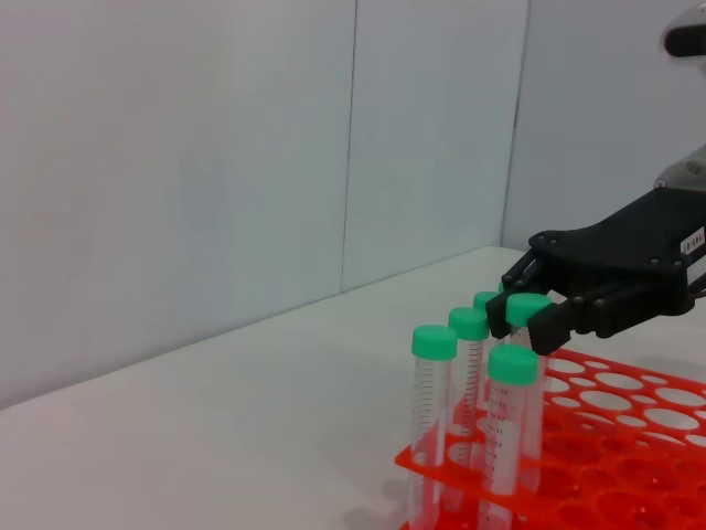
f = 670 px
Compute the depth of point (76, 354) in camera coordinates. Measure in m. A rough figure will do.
0.51
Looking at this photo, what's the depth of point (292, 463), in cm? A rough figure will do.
42
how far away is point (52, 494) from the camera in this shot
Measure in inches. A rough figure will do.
15
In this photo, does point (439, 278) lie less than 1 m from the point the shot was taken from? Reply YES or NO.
YES
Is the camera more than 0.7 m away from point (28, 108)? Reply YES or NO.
NO
